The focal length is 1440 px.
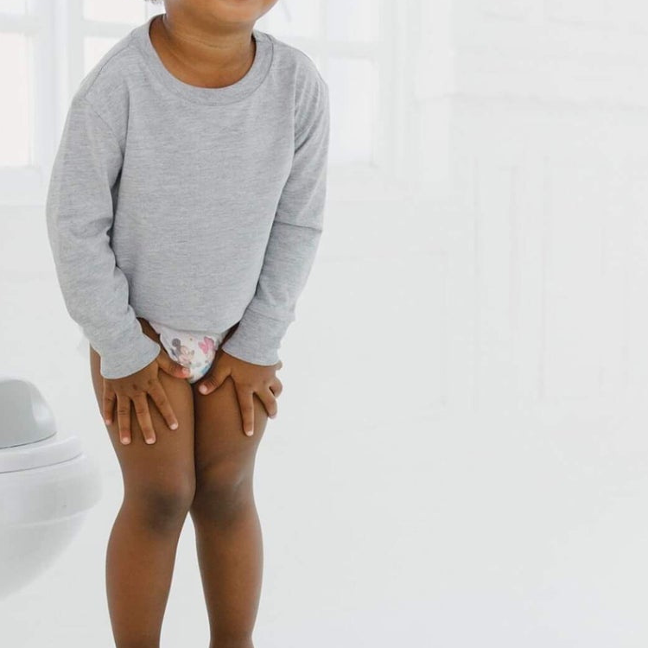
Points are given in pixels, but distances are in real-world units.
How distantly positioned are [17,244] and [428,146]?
3.98 ft

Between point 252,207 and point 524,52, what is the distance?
2275mm

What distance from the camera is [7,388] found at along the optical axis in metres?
1.49

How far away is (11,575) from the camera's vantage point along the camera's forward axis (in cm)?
150

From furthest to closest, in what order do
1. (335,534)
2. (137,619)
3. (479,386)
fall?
(479,386), (335,534), (137,619)

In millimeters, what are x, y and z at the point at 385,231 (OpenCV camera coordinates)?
(140, -209, 3285)

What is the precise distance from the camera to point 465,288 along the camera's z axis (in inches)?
138

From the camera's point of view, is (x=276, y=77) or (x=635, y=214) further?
(x=635, y=214)

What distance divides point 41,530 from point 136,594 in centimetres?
14

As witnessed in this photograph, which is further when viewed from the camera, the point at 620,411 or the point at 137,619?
the point at 620,411

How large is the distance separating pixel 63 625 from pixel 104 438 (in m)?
0.60

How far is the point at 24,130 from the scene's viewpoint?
283cm

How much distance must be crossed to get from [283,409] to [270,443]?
3.2 inches

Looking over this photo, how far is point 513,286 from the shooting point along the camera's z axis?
11.8 ft

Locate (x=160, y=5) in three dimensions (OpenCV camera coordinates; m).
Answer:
(-0.35, -0.68, 3.10)

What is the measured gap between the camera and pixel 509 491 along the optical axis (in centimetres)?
318

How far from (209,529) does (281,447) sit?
5.59 ft

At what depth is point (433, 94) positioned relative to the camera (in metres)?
3.45

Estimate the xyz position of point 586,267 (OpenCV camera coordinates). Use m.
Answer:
(0.67, -0.15, 3.72)

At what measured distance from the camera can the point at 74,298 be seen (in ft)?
4.49

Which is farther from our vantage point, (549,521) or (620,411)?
(620,411)

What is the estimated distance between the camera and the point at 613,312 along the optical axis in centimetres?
379

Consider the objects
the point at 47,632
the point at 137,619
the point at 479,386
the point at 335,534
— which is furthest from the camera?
the point at 479,386
